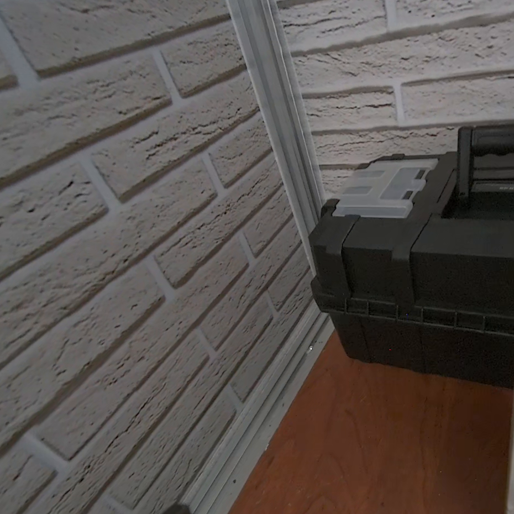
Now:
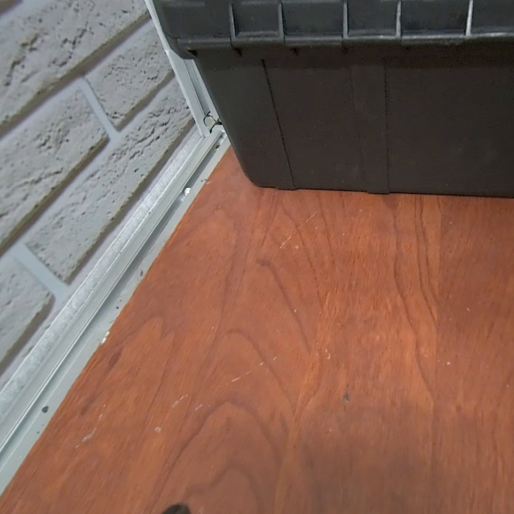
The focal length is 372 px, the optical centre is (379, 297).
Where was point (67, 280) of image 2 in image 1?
[243, 400]
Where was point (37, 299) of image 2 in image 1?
[229, 413]
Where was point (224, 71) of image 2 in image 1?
[339, 317]
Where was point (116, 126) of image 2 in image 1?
[277, 309]
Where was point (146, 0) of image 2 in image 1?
[301, 236]
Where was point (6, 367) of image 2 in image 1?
[212, 451]
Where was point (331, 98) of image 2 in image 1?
[391, 333]
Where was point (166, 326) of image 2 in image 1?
[296, 445]
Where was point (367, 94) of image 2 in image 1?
[409, 335]
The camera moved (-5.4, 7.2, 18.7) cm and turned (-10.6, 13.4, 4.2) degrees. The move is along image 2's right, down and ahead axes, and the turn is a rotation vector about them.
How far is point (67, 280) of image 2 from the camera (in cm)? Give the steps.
In image 1: (243, 400)
Lens distortion: small, but non-square pixels can throw off triangulation
Depth by eye: about 28.7 cm
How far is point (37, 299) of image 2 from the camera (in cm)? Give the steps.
In image 1: (229, 413)
Lens distortion: small, but non-square pixels can throw off triangulation
Depth by eye: about 26.7 cm
